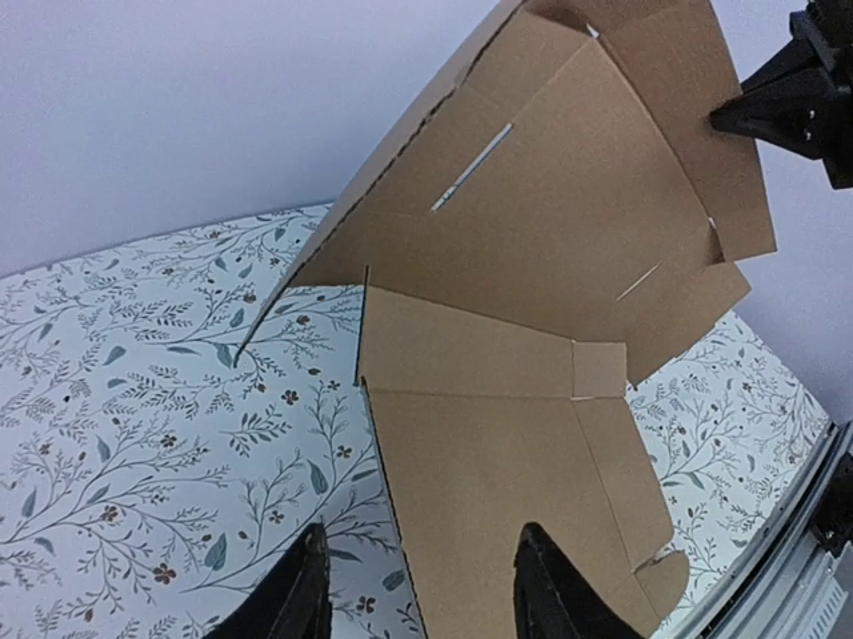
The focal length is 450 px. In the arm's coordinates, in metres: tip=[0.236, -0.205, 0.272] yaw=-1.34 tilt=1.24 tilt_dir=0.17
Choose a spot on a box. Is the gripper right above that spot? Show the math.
Box: pixel (552, 216)
Spot straight below the gripper: (355, 636)
Gap right in the picture ≈ 0.086 m
Gap up in the picture ≈ 0.207 m
Picture right, in the arm's axes = (cos(yaw), sin(yaw)) = (cos(-1.34), sin(-1.34)) = (0.229, -0.973)
Picture up, in the arm's axes = (-sin(yaw), cos(yaw)) = (0.973, 0.229)
Move = gap right * picture right + gap up * picture up = 0.086 * (0.229, -0.973) + 0.207 * (0.973, 0.229) = (0.221, -0.036) m
Target = tip + move = (0.236, -0.205) + (0.221, -0.036) = (0.457, -0.241) m
Distance to move = sqrt(0.221^2 + (-0.036)^2) = 0.224 m
Lined up (within 0.02 m)? 0.224 >= 0.02, so no
